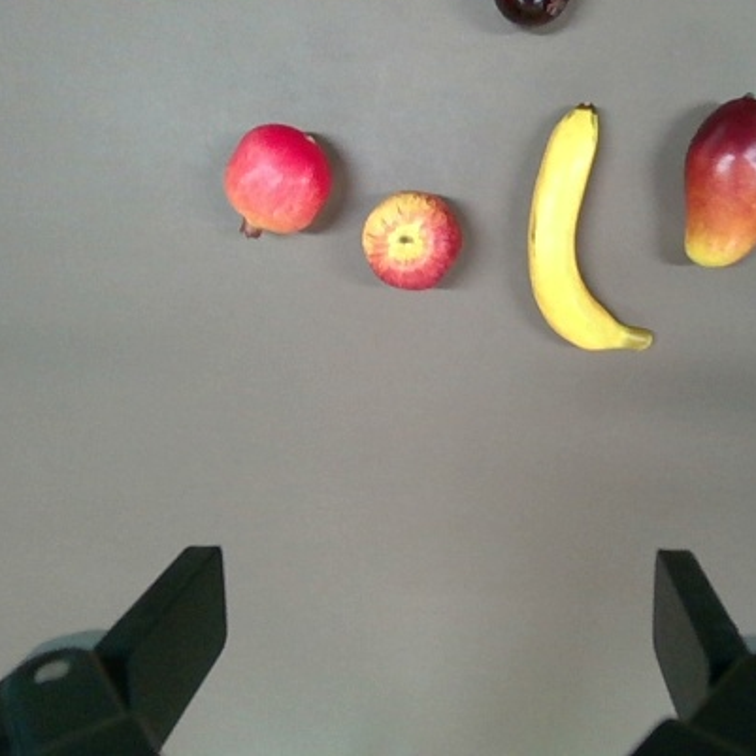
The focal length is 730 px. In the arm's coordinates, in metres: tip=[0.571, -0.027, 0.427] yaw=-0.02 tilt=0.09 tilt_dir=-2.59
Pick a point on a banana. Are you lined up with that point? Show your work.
Banana: at (564, 298)
Where the gripper would land: (511, 315)
Gap right in the image ≈ 0.042 m
Gap up in the image ≈ 0.017 m
Image right, in the arm's axes = (cos(yaw), sin(yaw)) = (cos(-0.02), sin(-0.02)) = (1.000, -0.020)
Image up, in the arm's axes = (-sin(yaw), cos(yaw)) = (0.020, 1.000)
Move = gap right × image right + gap up × image up = 0.042 × (1.000, -0.020) + 0.017 × (0.020, 1.000) = (0.042, 0.016) m
Goal = tip + move = (0.571, -0.027) + (0.042, 0.016) = (0.613, -0.011) m
Length of the move = √(0.042² + 0.016²) = 0.045 m
Lined up (within 0.02 m)? 0.045 ≥ 0.02, so no
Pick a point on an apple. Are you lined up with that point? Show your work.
Apple: at (410, 232)
Where the gripper would land: (511, 315)
Gap right in the image ≈ -0.069 m
Gap up in the image ≈ 0.070 m
Image right, in the arm's axes = (cos(yaw), sin(yaw)) = (cos(-0.02), sin(-0.02)) = (1.000, -0.020)
Image up, in the arm's axes = (-sin(yaw), cos(yaw)) = (0.020, 1.000)
Move = gap right × image right + gap up × image up = -0.069 × (1.000, -0.020) + 0.070 × (0.020, 1.000) = (-0.068, 0.071) m
Goal = tip + move = (0.571, -0.027) + (-0.068, 0.071) = (0.503, 0.044) m
Length of the move = √((-0.068)² + 0.071²) = 0.098 m
Lined up (within 0.02 m)? 0.098 ≥ 0.02, so no
